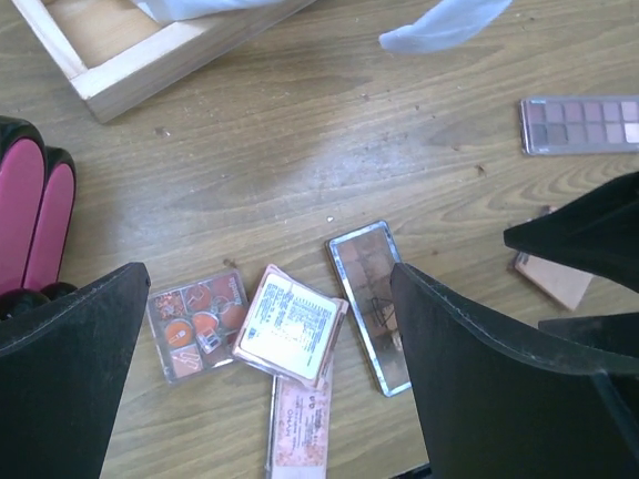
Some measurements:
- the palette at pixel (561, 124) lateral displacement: 0.256 meters right
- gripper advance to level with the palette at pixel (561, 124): 0.234 meters
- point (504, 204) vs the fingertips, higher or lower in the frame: higher
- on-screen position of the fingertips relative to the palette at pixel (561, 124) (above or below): below
